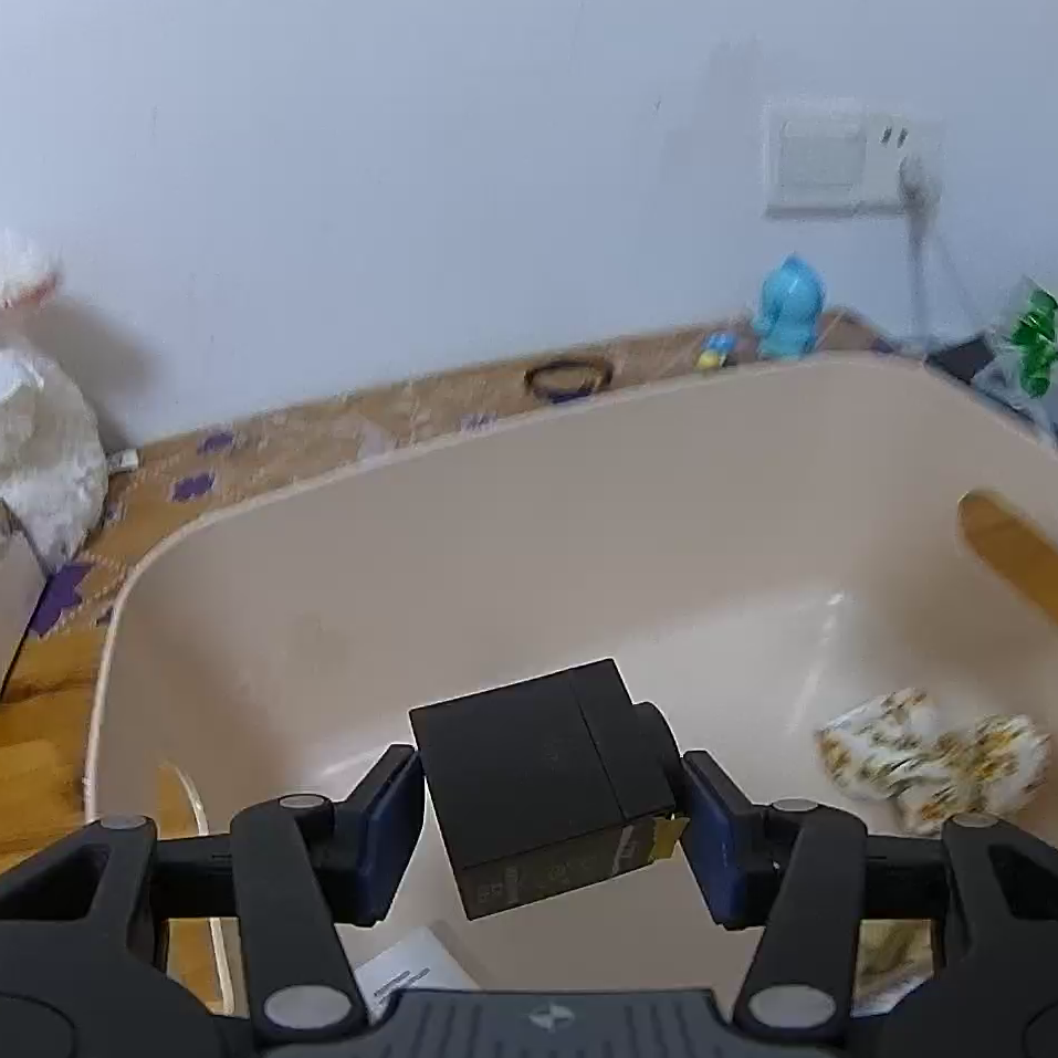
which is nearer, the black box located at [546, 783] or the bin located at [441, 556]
the black box
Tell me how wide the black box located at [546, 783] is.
around 4.2 cm
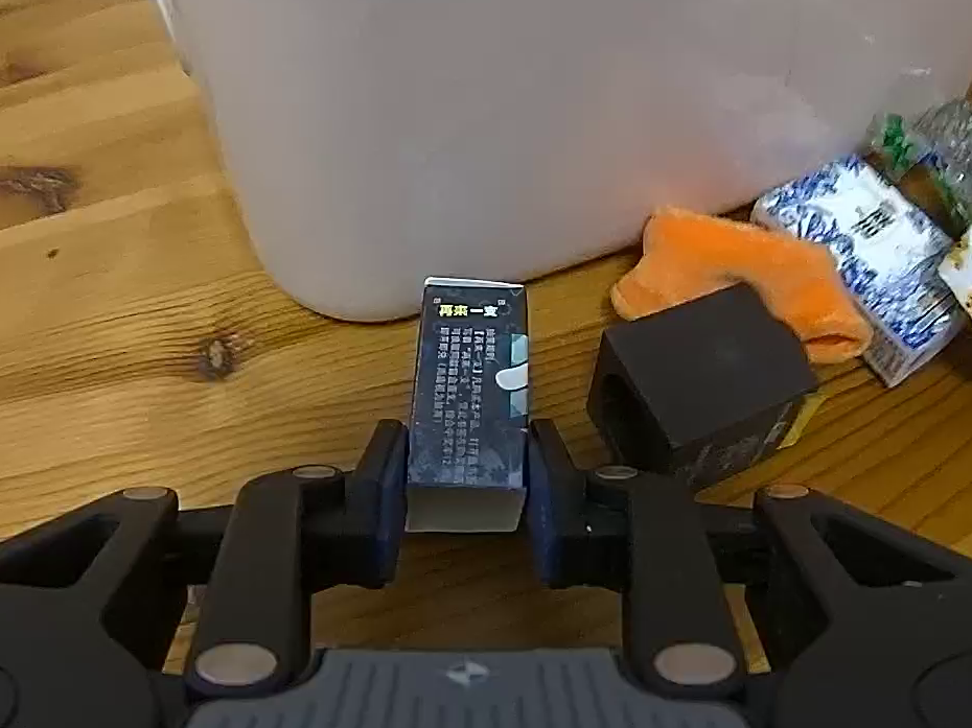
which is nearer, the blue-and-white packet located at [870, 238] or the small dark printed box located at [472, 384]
the small dark printed box
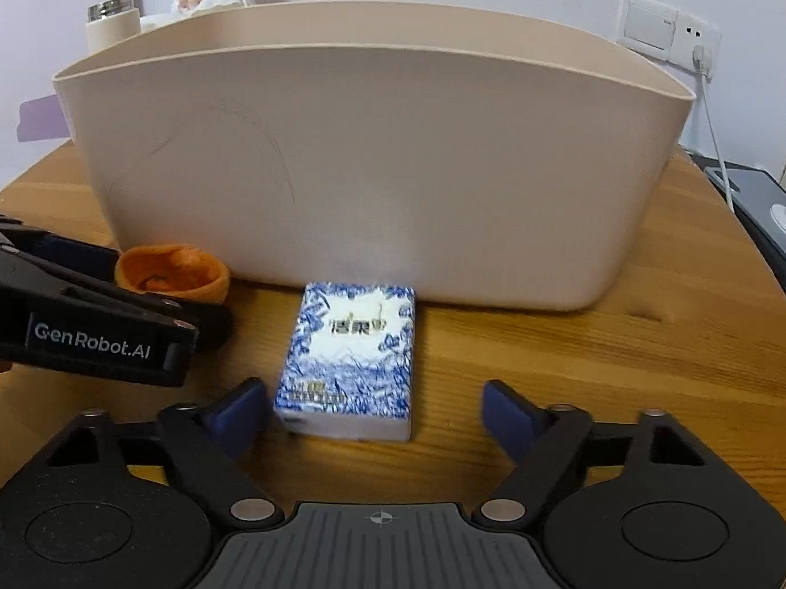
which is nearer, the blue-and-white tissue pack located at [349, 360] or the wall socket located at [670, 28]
the blue-and-white tissue pack
